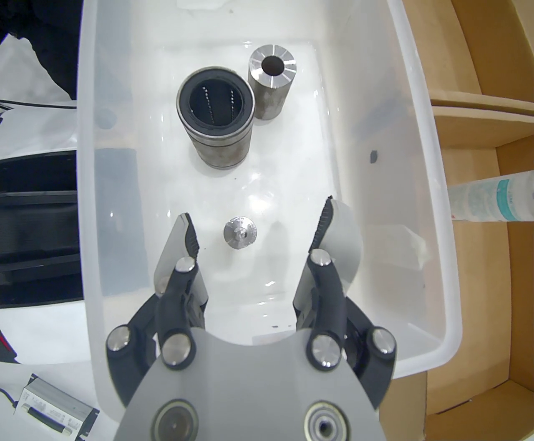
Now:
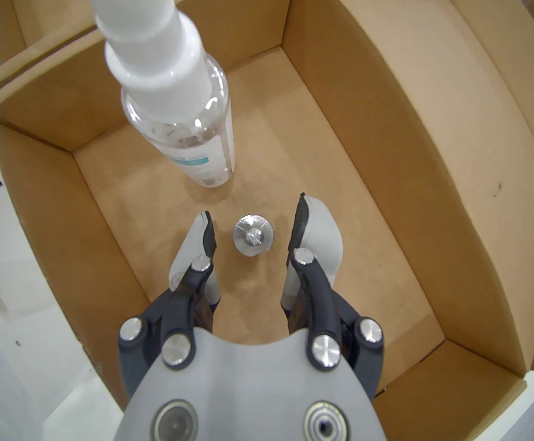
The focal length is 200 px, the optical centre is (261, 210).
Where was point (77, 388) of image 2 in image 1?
[283, 330]
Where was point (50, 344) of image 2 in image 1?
[279, 285]
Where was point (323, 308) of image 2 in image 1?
on the gripper
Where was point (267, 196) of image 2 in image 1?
[463, 242]
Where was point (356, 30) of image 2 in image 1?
out of view
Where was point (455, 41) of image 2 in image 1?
out of view
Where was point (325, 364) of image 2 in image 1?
on the gripper
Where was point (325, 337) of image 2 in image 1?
on the gripper
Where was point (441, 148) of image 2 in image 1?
out of view
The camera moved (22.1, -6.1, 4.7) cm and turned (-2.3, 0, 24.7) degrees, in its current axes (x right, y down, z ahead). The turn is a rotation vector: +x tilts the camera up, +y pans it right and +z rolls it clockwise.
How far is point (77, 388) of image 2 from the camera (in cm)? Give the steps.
Same point in image 1: (283, 330)
Lens distortion: too large to triangulate
Depth by eye: about 14.8 cm
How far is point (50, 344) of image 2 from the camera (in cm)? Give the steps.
Same point in image 1: (279, 285)
Lens distortion: too large to triangulate
Depth by eye: about 15.0 cm
